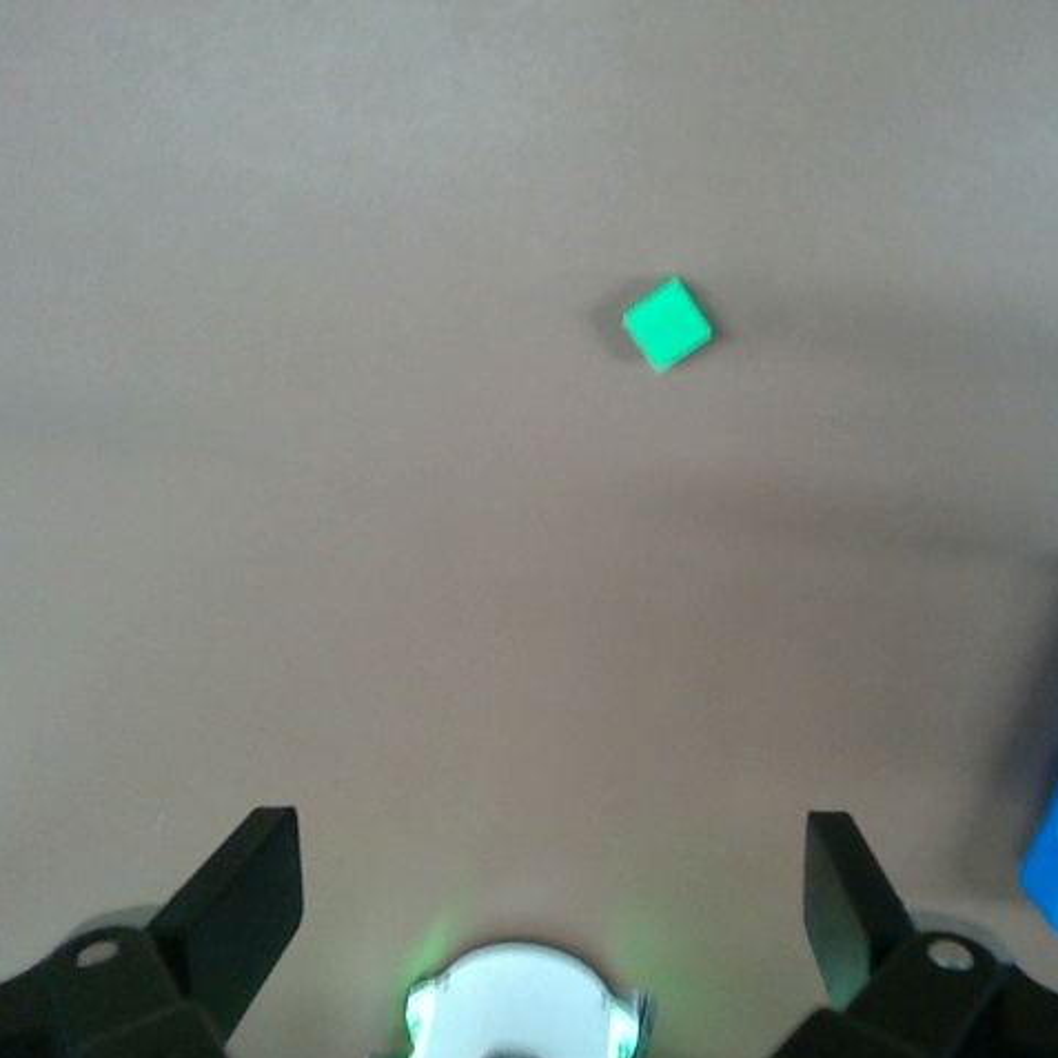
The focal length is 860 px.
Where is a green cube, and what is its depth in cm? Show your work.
Position in the image: (668, 322)
Endpoints: (637, 345), (696, 305)
Size in the image = sqrt((696 - 637)^2 + (345 - 305)^2) = 71 px
True size: about 3.7 cm
Distance = focal length * true size / size in the image = 860 * 3.7 / 71 = 44.8 cm
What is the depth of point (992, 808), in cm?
59.1
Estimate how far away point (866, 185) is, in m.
0.46
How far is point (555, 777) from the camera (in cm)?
60.3
